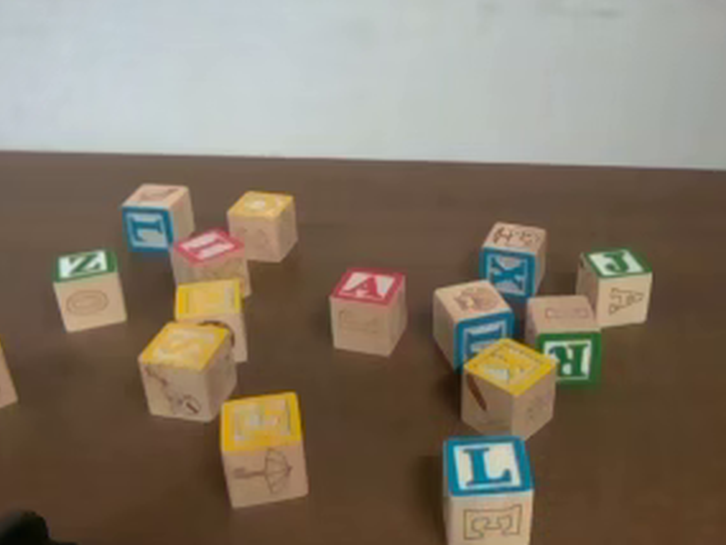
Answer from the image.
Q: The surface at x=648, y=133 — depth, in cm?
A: 61.3
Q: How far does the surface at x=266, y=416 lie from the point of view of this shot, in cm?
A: 33.5
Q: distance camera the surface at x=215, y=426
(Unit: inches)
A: 15.0
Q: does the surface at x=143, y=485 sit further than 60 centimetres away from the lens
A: Nope.
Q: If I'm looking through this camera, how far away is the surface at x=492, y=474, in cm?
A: 30.0
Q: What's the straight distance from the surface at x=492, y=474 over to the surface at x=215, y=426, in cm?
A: 14.0
